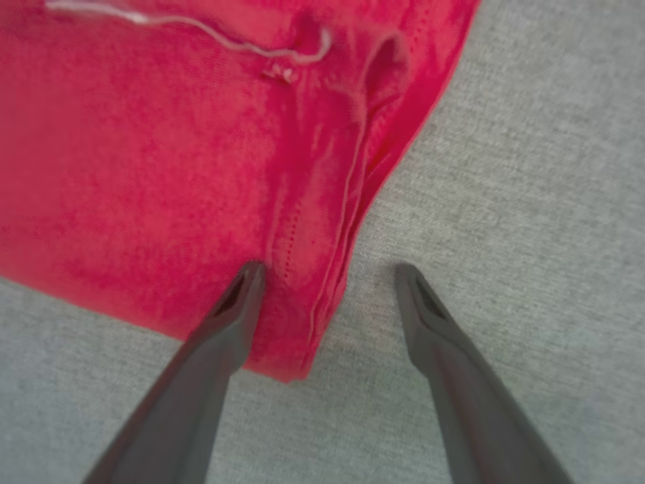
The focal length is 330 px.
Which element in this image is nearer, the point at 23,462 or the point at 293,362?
the point at 293,362

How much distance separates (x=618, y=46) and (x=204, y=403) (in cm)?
12.9

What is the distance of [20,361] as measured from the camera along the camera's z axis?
0.371 feet

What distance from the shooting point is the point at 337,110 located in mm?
82

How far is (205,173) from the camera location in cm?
9.1

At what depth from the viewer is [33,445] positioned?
0.405 ft

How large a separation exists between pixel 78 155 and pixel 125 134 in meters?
0.017

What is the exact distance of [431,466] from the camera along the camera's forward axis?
0.107m

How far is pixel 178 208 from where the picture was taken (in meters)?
0.094

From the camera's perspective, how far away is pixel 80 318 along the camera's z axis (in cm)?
10.6

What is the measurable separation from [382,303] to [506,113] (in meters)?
0.061

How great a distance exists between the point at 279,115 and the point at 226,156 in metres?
0.018

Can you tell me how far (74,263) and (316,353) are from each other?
0.264 ft

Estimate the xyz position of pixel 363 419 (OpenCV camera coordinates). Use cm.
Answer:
(1.3, 5.7, 10.6)

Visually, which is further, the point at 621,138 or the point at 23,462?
the point at 23,462

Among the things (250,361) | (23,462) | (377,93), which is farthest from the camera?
(23,462)

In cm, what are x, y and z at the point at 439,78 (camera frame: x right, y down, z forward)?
(2.9, -4.1, 8.2)

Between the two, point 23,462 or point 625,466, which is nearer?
point 625,466

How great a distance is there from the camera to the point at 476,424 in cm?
6.1

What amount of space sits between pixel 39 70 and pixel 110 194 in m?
0.040

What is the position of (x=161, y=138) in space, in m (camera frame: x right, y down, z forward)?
(-0.045, -0.029, 0.090)

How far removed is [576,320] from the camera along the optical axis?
9.4cm

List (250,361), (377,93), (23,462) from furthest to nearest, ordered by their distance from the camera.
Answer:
(23,462), (250,361), (377,93)
